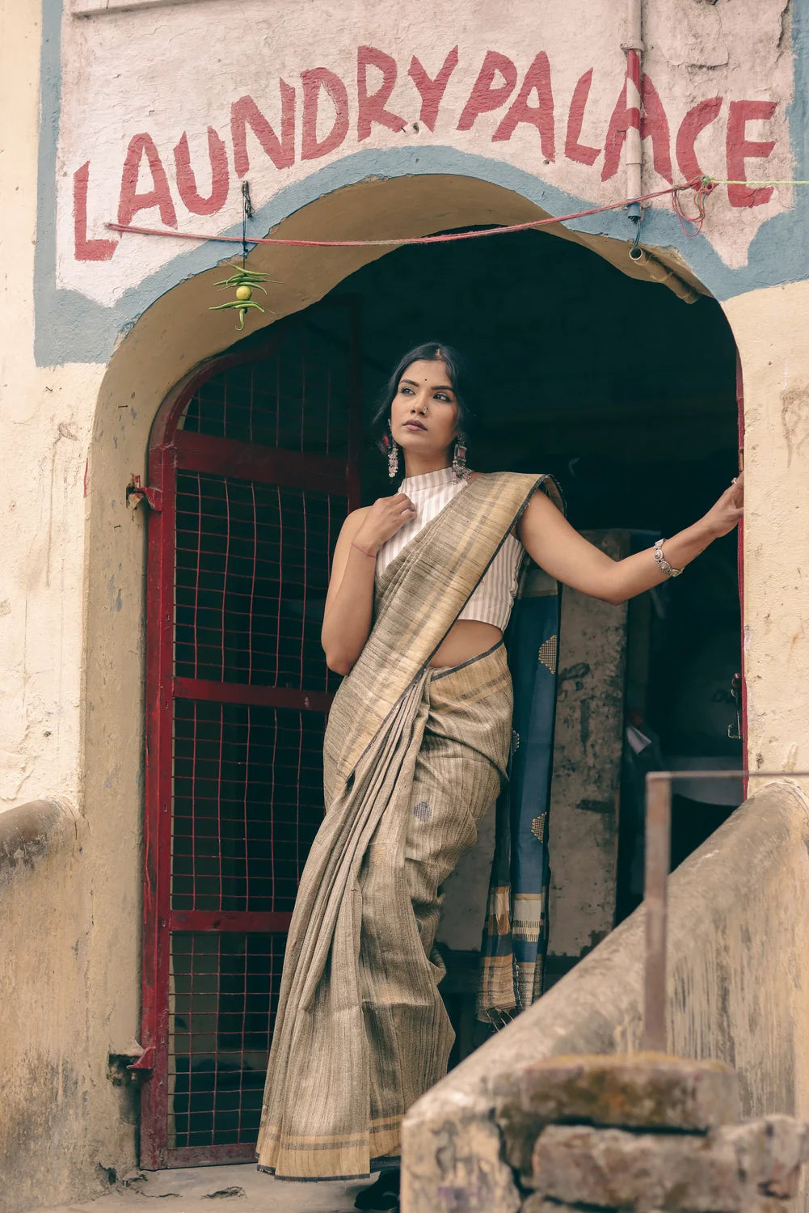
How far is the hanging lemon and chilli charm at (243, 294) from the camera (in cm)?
466.8
